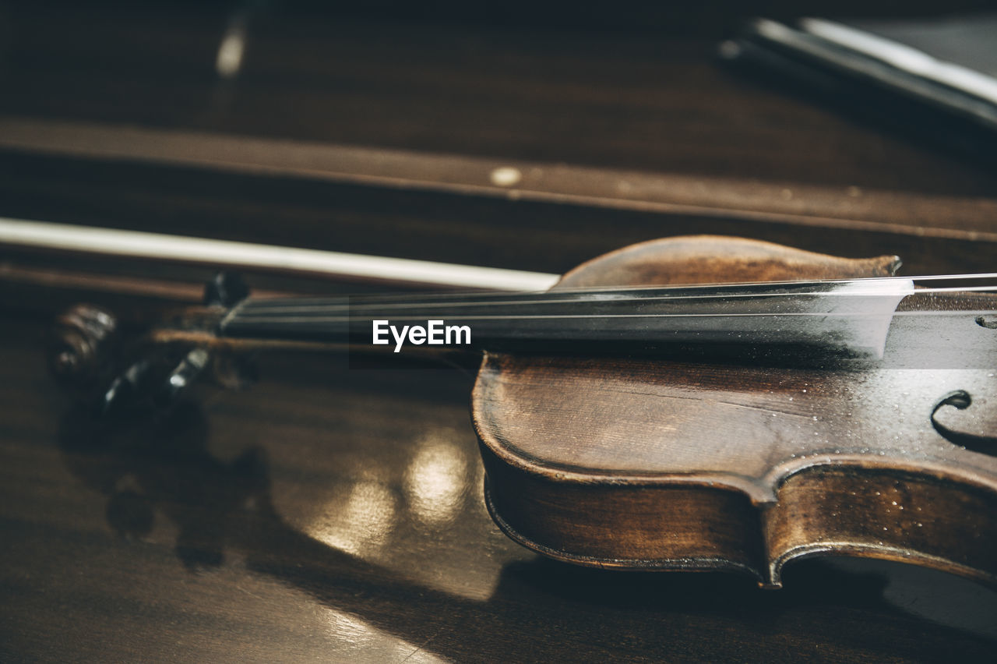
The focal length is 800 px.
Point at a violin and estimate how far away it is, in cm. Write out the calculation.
Pixel: (673, 404)
Edge pixels: (59, 334), (994, 439)
Apparent span = sqrt((994 - 59)^2 + (439 - 334)^2) = 941 px
Physical span ≈ 38.0 cm
Depth = focal length * physical span / apparent span = 800 * 38.0 / 941 = 32.3 cm
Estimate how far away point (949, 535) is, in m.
0.293
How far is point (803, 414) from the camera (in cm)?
30.9
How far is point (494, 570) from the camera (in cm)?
34.6
